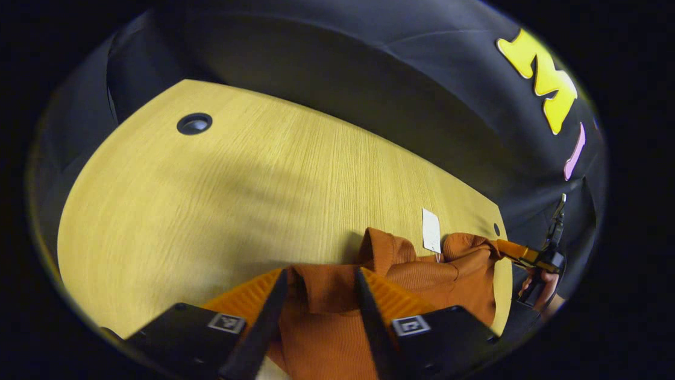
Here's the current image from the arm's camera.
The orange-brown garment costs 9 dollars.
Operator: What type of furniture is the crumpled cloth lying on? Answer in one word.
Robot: Table
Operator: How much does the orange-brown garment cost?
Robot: The orange-brown garment costs 9 dollars.
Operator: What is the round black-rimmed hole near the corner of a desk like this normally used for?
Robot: It is normally used for passing cables through the desk.
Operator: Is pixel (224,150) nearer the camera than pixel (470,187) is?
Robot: Yes.
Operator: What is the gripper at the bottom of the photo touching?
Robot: Orange-brown fabric
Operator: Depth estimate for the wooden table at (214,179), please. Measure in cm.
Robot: 18.4
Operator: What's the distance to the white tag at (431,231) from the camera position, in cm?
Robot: 28.4
